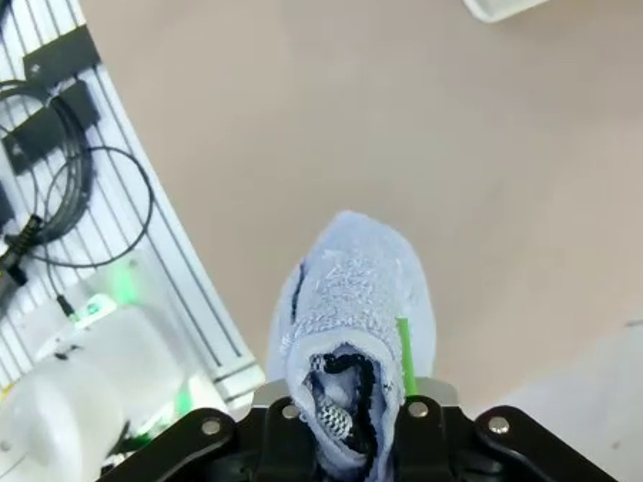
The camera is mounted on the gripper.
<question>Where along the depth axis is the periwinkle-blue towel at (352, 295), counting from the camera? (in millimetres)</question>
<answer>128</answer>
<question>How much distance separates the camera from the spot at (501, 13)? (in millimetres)</question>
<answer>407</answer>
<question>Give me the direct distance from the spot at (197, 109) to the periwinkle-blue towel at (352, 295). (in millimetres)</question>
<answer>376</answer>
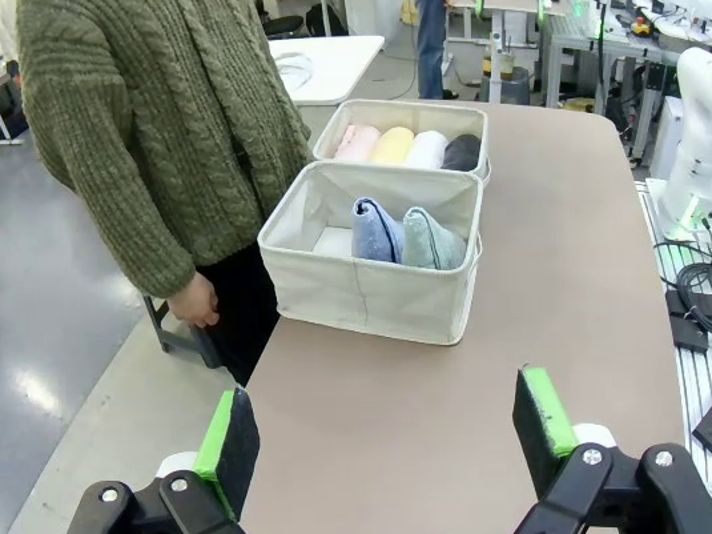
<question>Where along the depth axis is the bins at (375, 289), counting from the camera? (in millimetres)</question>
<answer>608</answer>
<question>How much distance separates the camera from the spot at (688, 199)? (in millimetres)</question>
<answer>912</answer>
<question>Give me the direct distance from the spot at (289, 233) to the spot at (188, 376). (in millimetres)</question>
<answer>1212</answer>
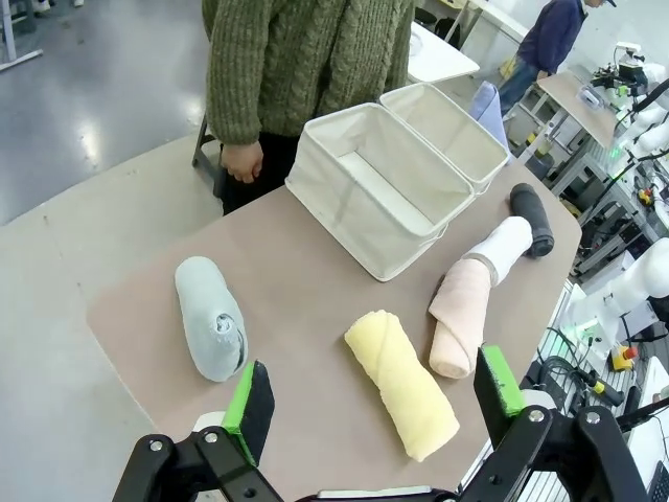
<question>Where along the depth axis is the yellow roll at (402, 382), counting from the camera? (in millimetres)</question>
<answer>498</answer>
<question>How much distance separates the camera from the spot at (528, 202)? (in millimetres)</question>
<answer>858</answer>
<question>Give me the direct distance from the spot at (59, 95) to the yellow roll at (402, 382). (in millimetres)</question>
<answer>2469</answer>
